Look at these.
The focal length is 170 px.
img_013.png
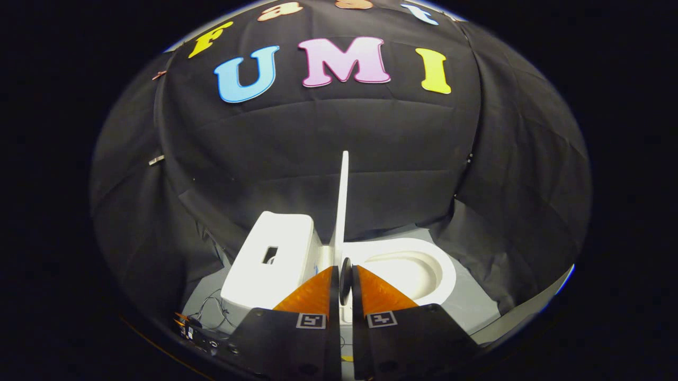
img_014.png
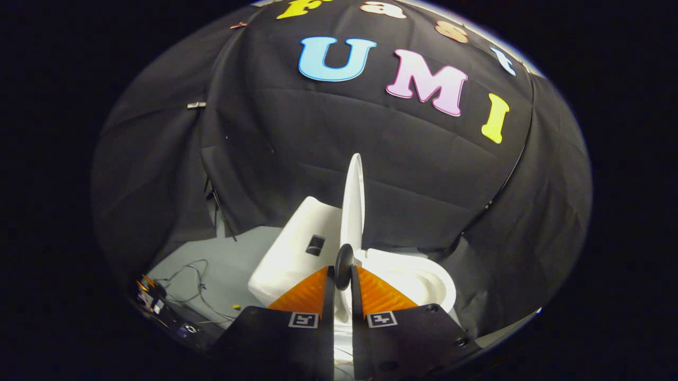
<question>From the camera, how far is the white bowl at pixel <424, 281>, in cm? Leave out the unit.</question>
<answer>61.1</answer>
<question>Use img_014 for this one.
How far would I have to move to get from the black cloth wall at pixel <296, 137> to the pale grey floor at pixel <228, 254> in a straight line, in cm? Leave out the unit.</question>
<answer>130.9</answer>
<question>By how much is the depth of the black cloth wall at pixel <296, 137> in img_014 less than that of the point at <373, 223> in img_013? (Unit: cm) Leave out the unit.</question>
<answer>34.3</answer>
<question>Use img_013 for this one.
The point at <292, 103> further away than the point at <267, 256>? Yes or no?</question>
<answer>yes</answer>
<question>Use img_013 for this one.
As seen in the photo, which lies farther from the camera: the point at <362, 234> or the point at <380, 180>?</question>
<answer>point at <362, 234></answer>
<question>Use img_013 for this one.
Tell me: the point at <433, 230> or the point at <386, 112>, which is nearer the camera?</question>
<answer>point at <386, 112></answer>
